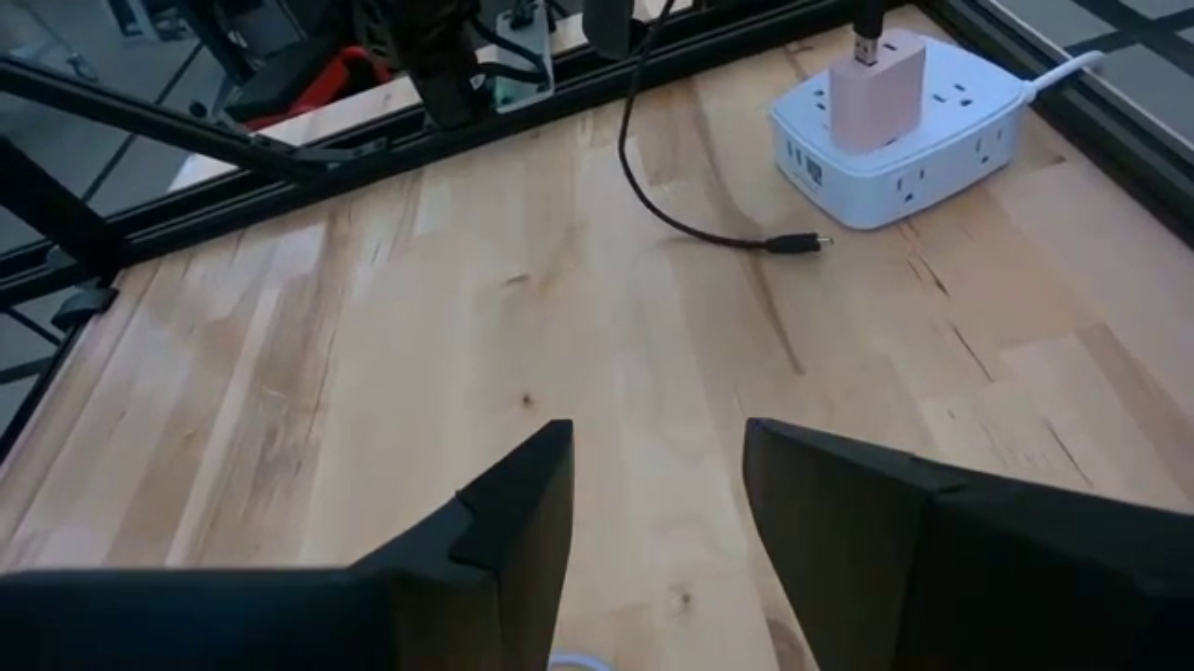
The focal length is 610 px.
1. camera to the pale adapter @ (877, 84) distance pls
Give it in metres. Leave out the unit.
0.288
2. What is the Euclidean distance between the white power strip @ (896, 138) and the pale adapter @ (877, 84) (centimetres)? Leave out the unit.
3.6
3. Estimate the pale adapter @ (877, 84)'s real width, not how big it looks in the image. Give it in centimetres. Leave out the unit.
4.6
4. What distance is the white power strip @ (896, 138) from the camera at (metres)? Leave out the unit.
0.311
